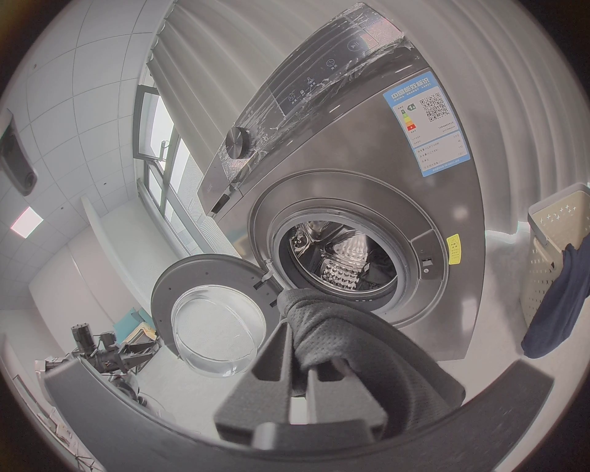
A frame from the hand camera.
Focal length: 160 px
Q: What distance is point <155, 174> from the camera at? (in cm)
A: about 214.4 cm
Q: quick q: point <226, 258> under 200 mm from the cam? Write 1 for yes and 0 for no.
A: 0
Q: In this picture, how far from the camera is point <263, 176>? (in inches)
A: about 11.0 in
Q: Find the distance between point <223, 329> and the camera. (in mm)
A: about 418 mm
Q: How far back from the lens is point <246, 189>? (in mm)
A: about 318 mm
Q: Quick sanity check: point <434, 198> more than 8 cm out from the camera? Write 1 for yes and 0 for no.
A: 1
